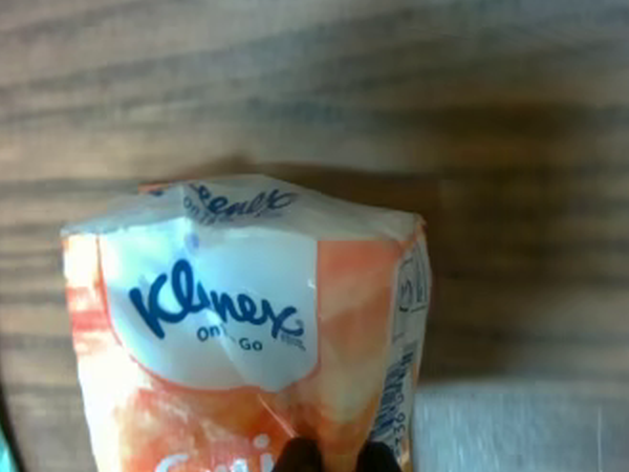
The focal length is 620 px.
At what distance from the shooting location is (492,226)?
98 millimetres

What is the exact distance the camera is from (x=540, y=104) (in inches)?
3.61

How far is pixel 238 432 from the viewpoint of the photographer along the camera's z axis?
88 mm

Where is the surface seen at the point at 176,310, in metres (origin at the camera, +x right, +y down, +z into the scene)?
(-0.019, 0.010, 0.086)

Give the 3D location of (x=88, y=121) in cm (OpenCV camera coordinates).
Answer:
(-3.9, -2.0, 10.9)

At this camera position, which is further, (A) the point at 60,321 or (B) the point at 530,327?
(A) the point at 60,321

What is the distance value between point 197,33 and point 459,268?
5.7cm

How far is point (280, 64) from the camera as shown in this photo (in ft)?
0.325

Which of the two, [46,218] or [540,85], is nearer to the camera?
[540,85]

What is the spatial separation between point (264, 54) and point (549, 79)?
0.144 ft

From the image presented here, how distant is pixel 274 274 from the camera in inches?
3.22

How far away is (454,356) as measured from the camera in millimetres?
105

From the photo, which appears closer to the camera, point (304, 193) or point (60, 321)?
point (304, 193)

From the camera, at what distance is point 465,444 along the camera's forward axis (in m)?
0.109

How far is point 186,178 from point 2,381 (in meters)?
0.061

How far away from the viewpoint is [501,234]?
0.098m

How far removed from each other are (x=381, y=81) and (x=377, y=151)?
1.1 centimetres

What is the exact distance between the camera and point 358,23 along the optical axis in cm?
9.5

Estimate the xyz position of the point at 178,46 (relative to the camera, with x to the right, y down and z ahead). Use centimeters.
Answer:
(-2.2, -3.1, 10.2)
